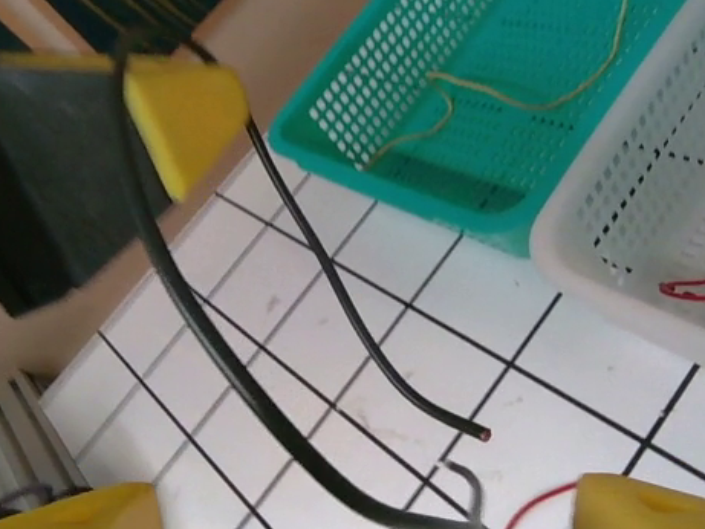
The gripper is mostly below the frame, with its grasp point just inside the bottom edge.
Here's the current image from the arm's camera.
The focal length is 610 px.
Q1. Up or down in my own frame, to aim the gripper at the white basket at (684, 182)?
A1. down

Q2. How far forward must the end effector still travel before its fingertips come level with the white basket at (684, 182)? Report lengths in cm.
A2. 32.8 centimeters

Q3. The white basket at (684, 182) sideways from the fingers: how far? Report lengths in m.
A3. 0.223 meters to the right

